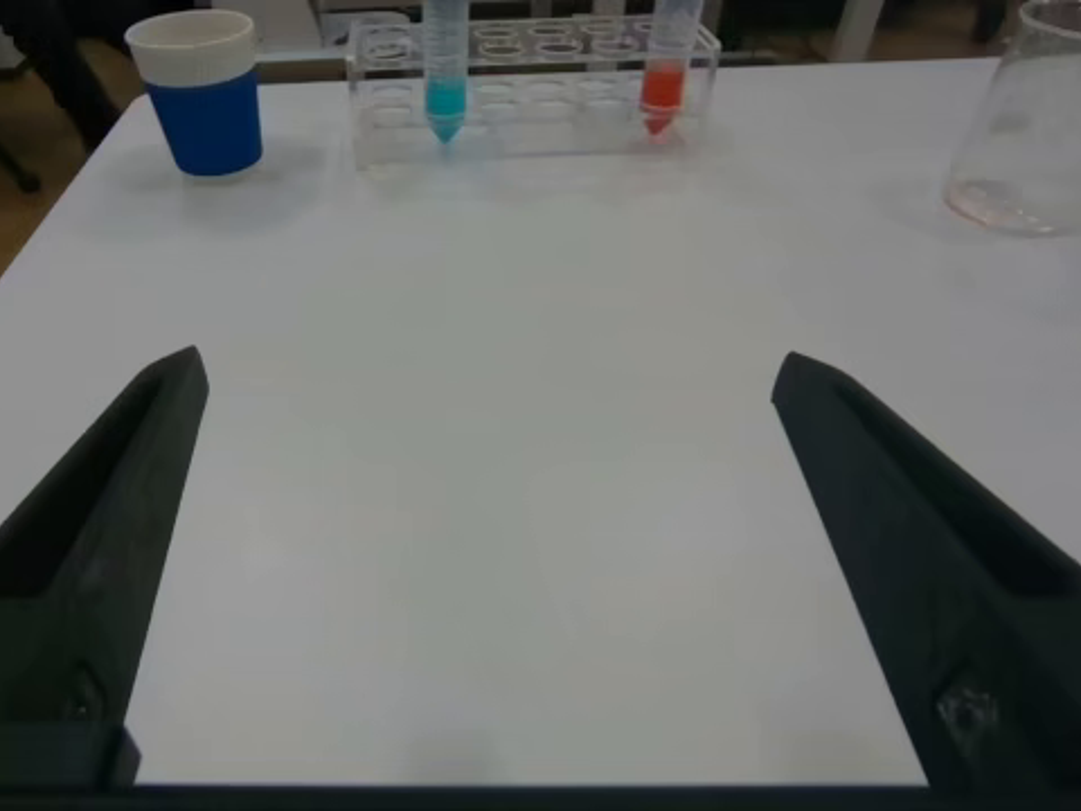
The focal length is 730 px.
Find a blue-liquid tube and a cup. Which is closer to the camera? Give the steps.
Blue-liquid tube: at (442, 88), depth: about 47.7 cm
Cup: at (192, 46), depth: about 42.1 cm
Comparison: 42.1 < 47.7
Answer: cup
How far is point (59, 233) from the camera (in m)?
0.45
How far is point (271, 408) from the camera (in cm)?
33.4
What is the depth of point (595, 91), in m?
0.55
